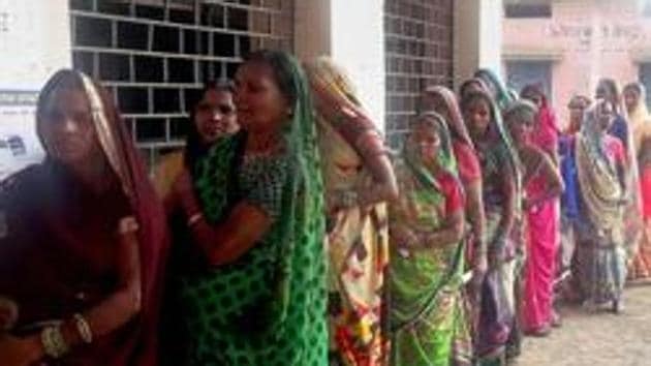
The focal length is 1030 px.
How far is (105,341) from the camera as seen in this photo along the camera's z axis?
2568 mm

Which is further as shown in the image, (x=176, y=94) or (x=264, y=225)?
(x=176, y=94)

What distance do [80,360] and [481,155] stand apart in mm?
3189

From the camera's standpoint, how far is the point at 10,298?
8.14ft

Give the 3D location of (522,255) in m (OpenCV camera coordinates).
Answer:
(1.14, 0.42, 5.99)

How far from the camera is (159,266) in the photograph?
106 inches

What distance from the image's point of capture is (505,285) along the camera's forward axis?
5.50 m

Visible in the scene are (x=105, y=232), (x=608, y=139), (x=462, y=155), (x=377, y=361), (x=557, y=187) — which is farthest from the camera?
(x=608, y=139)

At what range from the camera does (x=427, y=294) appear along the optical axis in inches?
179

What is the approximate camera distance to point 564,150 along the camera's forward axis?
7527 mm

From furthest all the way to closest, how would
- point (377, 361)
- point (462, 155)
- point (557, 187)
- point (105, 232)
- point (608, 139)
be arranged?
point (608, 139) → point (557, 187) → point (462, 155) → point (377, 361) → point (105, 232)

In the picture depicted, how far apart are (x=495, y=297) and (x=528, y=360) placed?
0.87m

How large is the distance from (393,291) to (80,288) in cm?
216

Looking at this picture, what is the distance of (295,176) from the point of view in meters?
2.80

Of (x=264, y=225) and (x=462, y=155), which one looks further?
(x=462, y=155)

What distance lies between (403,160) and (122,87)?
4.87ft

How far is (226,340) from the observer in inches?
112

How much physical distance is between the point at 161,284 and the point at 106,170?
0.36m

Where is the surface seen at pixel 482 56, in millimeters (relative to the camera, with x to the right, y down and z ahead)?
(1149, -929, 7590)

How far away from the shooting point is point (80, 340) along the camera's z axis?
250 cm

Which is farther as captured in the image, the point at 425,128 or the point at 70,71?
the point at 425,128

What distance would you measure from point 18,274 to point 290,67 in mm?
914

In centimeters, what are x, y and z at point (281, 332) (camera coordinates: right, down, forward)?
(-12, 41, 286)
